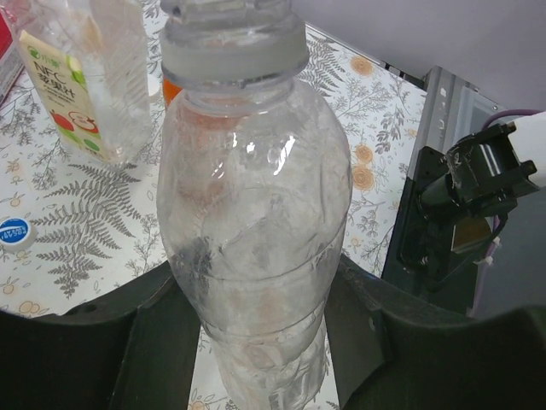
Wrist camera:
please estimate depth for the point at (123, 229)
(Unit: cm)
35.5
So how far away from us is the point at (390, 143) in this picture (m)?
0.501
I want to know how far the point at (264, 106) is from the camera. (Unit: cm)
7.3
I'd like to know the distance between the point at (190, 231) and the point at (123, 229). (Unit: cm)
30.5
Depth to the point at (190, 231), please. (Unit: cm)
8.1
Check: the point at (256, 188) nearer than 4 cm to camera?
no
